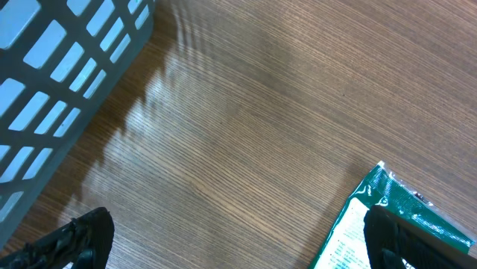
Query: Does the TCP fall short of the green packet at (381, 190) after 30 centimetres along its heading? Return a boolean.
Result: False
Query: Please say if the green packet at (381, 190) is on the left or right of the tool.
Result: I'm going with right.
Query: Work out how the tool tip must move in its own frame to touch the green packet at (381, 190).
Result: The gripper should go 14.9 centimetres right, 8.9 centimetres down and 12.8 centimetres forward.
